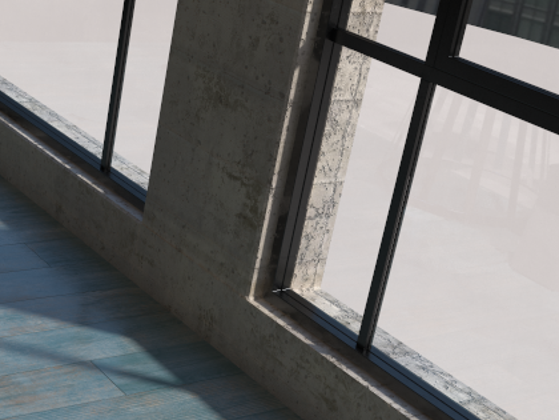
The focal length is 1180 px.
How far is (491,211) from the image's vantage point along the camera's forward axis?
228 centimetres

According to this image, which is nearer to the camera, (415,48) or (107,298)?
(415,48)

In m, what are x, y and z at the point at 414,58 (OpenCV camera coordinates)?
(0.26, -0.30, 2.40)

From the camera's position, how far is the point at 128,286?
3103mm

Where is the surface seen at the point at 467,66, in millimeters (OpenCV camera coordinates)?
(350, -270, 2290)

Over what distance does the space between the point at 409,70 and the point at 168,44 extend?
0.85 metres

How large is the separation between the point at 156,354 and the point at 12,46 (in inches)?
54.5

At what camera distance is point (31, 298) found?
2922 millimetres

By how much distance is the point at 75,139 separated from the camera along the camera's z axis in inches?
136

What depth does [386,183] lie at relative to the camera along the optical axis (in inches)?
97.9

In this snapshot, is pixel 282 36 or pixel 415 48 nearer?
pixel 415 48

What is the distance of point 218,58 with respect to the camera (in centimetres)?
277

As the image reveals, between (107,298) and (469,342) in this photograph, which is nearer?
(469,342)

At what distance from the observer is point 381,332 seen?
253 cm

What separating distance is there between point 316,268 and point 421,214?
35 centimetres

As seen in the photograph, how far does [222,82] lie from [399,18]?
0.51 meters

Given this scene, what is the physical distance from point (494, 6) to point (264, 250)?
800 millimetres

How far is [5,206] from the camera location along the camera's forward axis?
3.45 m

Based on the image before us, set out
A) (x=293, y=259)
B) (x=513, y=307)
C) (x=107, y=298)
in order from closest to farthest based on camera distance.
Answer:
(x=513, y=307)
(x=293, y=259)
(x=107, y=298)

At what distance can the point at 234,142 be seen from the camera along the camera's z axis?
9.01 feet

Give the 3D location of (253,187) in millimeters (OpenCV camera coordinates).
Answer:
(-60, -52, 2708)

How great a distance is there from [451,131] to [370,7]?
1.09 feet

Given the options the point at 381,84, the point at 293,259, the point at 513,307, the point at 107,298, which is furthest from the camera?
the point at 107,298
